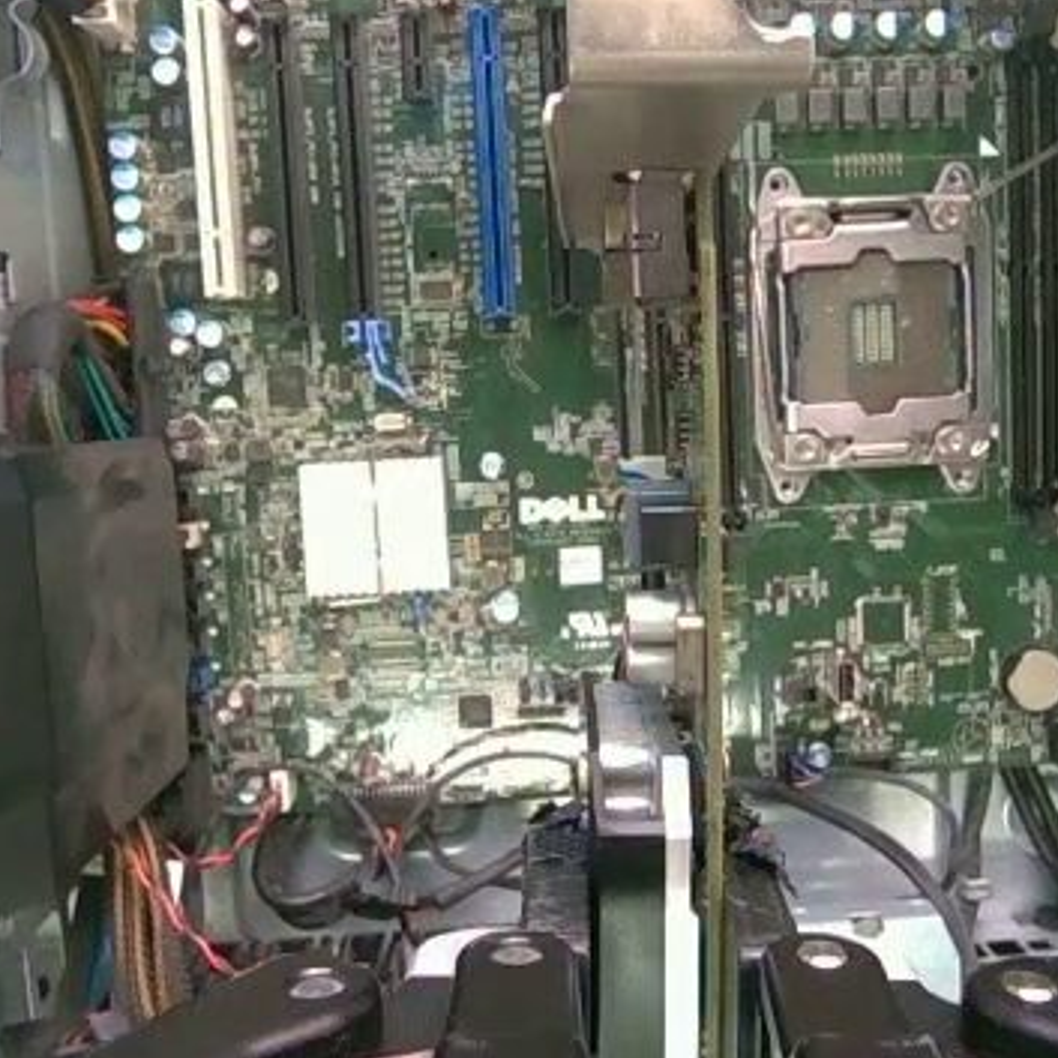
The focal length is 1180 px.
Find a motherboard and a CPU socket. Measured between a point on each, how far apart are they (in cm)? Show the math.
Motherboard: at (436, 427), depth ≈ 36.5 cm
CPU socket: at (870, 292), depth ≈ 36.5 cm
Difference in the image plane ≈ 14.1 cm
Depth difference = 36.5 - 36.5 = 0.0 cm
Total distance = sqrt(difference in the image plane^2 + depth difference^2) = sqrt(14.1^2 + 0.0^2) = 14.1 cm
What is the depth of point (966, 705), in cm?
38.4
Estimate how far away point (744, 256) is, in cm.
36.3
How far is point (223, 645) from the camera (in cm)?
37.0
